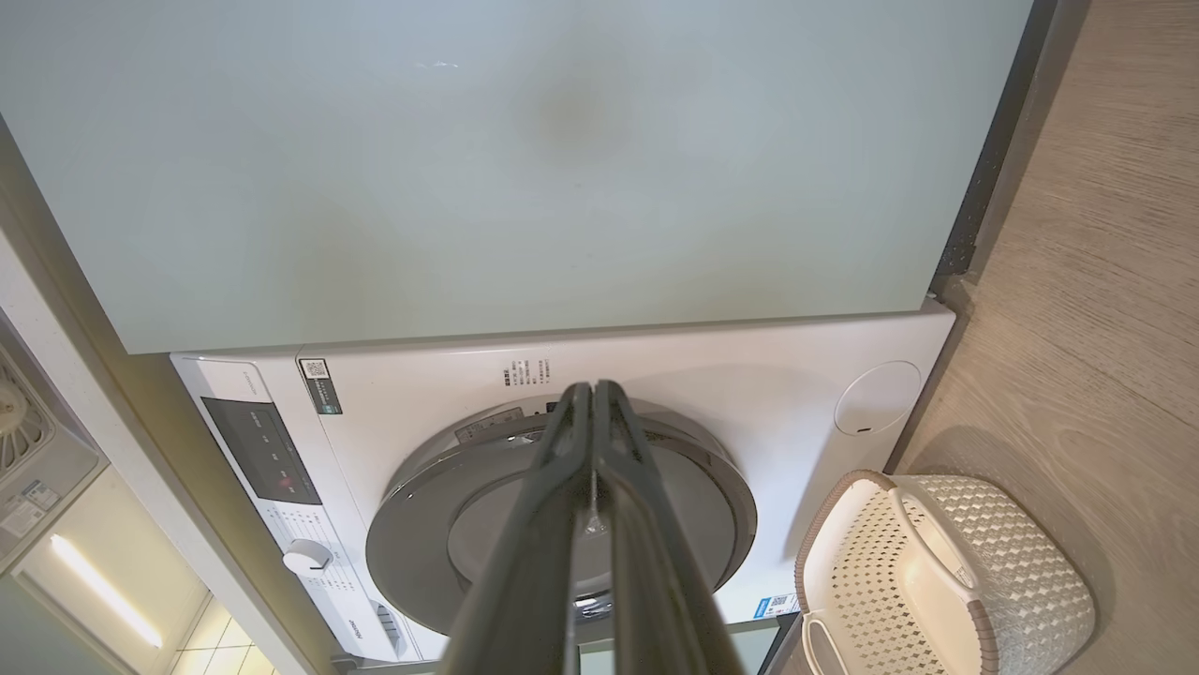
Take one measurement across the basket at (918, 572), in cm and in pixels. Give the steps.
Real span: about 30.2 cm
Edges: (795, 572), (1078, 572)
Span in pixels = 1078 - 795 = 283 px
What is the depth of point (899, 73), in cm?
35.3
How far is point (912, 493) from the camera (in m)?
0.427
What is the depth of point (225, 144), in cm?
31.7
